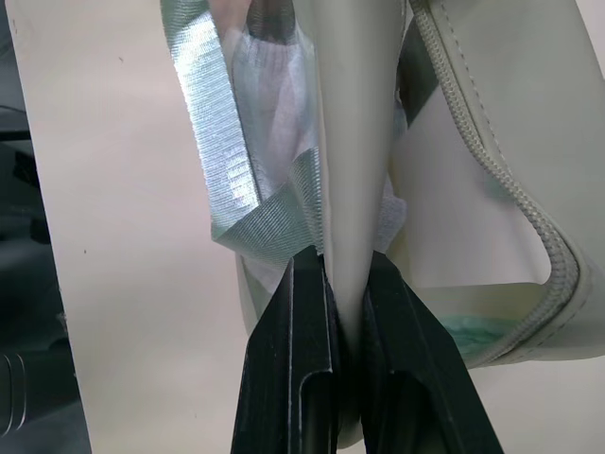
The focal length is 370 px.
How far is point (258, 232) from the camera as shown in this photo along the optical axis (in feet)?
0.358

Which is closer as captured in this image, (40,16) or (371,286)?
(371,286)

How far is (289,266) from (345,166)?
0.022 m

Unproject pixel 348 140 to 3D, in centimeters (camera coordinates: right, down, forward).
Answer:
(0.9, -1.5, 6.5)

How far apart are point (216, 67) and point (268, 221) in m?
0.060

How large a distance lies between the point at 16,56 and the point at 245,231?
0.198 m

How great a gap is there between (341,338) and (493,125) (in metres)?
0.062

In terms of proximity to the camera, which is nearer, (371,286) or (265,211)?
(371,286)

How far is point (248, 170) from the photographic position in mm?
116

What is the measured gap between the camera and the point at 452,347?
0.062m

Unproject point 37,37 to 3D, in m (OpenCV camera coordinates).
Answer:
(-0.150, -0.109, 0.212)

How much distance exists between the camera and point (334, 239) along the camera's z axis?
0.224 feet

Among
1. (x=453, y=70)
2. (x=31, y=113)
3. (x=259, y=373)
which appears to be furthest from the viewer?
(x=31, y=113)

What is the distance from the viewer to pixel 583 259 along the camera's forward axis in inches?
2.96

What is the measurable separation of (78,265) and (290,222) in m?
0.147

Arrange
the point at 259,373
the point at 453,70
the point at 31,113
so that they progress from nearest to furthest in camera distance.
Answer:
the point at 259,373, the point at 453,70, the point at 31,113

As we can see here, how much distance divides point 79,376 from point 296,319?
7.02 inches

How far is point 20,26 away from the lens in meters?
0.211

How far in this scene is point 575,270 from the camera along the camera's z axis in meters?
0.074

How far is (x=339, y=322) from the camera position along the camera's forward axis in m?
0.068

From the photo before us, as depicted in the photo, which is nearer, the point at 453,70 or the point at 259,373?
the point at 259,373

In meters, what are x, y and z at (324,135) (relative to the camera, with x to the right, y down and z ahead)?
(0.005, -0.016, 0.067)

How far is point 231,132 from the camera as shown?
0.121 metres
